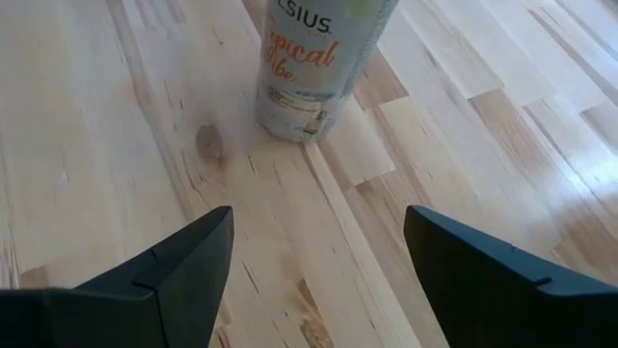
Is the white can at column 330, row 9 beyond where the jaws end up after a 4 inches advance along their pointing direction? Return a boolean.
Answer:
false
Would the tool's pointing direction hit within 1.1 inches of the white can at column 330, row 9? Return a boolean.
Answer:
false
